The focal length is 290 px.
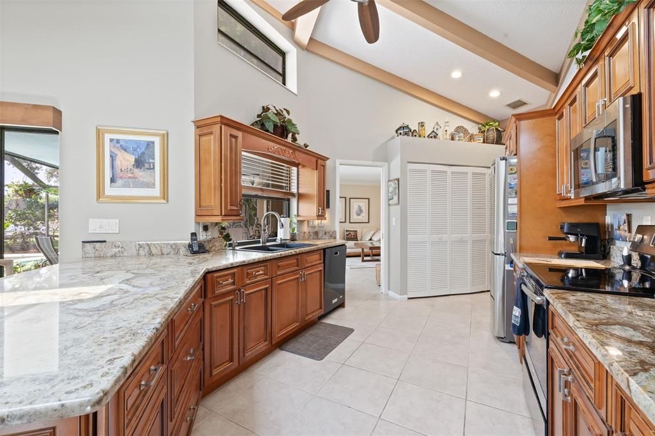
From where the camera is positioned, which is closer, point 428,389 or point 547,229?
point 428,389

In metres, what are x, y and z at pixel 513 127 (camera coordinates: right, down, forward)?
(1.84, -0.89, 2.87)

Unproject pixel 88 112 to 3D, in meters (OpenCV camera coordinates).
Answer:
(-1.93, -0.85, 2.35)

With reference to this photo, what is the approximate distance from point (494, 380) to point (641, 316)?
1412 mm

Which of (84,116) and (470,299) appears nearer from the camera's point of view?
(84,116)

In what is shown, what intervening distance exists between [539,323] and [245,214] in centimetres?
275

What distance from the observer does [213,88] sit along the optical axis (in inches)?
112

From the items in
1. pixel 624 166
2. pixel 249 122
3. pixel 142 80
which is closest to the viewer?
pixel 624 166

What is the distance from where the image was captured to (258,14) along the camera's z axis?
3461 millimetres

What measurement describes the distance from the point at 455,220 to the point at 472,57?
2206 mm

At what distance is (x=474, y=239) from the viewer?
4.47 meters

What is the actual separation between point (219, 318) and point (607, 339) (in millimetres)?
1976

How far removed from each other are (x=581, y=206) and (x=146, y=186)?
3744mm

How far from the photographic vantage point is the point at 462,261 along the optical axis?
4430 millimetres

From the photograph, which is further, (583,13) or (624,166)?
(583,13)

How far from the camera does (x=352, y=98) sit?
15.0ft

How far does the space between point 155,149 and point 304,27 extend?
8.44ft

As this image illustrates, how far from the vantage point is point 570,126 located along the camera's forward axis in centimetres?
222

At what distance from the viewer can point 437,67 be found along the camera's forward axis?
4.17 m

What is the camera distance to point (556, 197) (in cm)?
257

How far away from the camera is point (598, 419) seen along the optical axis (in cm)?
89

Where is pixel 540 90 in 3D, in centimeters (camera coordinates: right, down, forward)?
(303, -181, 412)

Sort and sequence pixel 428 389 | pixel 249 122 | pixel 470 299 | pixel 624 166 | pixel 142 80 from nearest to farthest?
pixel 624 166 < pixel 428 389 < pixel 142 80 < pixel 249 122 < pixel 470 299
